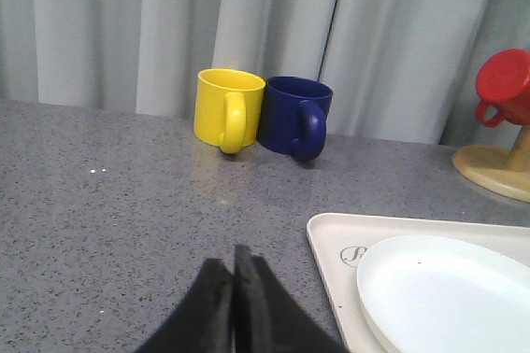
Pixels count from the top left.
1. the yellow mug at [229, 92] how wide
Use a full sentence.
The width across the yellow mug at [229, 92] works out to 8.4 cm.
